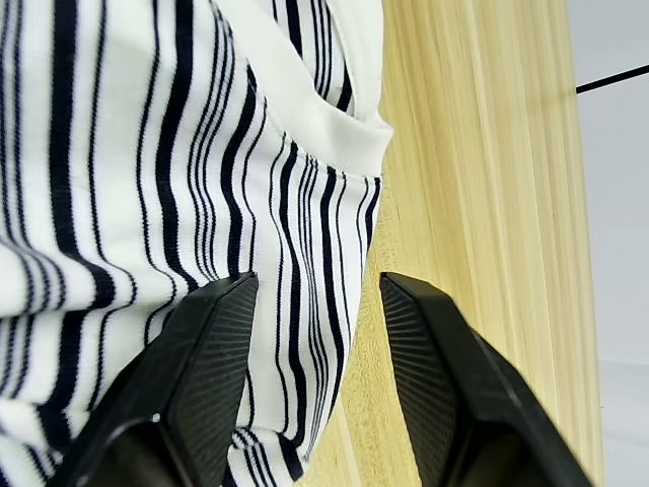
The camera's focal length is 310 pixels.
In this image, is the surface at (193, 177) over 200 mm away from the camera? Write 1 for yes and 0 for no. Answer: 0
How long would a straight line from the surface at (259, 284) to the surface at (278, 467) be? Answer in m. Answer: Best guess: 0.063 m.
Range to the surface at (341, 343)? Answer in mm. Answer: It's 129 mm away.
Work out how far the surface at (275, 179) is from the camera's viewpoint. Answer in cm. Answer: Roughly 11.1 cm from the viewpoint.
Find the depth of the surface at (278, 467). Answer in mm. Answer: I'd estimate 106 mm.
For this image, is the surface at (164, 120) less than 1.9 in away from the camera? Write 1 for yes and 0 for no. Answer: 0
